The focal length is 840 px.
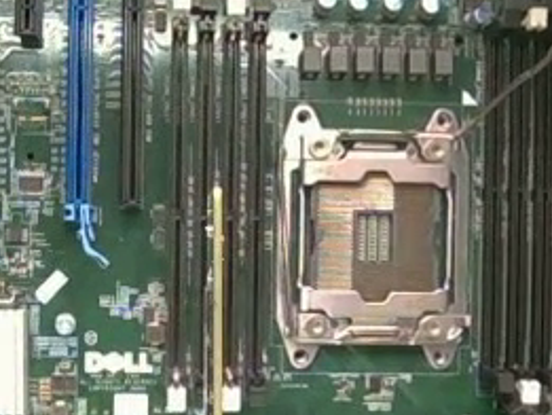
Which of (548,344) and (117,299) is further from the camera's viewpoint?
(548,344)

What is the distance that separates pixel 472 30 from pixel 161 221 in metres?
0.146

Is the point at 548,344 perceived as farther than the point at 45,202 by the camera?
Yes

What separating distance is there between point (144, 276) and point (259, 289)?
0.148 feet

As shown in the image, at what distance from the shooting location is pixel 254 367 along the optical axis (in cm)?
32.4

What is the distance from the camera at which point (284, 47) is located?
0.337 meters

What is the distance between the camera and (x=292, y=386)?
1.083 feet

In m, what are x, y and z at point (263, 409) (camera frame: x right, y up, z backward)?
(-0.005, -0.080, -0.327)

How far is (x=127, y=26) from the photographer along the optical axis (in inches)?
12.84

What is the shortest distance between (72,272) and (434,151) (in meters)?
0.150

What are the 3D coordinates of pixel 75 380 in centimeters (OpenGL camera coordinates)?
(-7.9, -6.7, -31.6)

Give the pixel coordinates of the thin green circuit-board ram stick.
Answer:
(216,346)

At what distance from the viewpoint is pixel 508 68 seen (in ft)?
1.148

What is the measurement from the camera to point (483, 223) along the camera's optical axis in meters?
0.344

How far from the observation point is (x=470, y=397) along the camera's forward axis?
1.118ft

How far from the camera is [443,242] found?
0.340 m

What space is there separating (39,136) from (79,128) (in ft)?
0.055
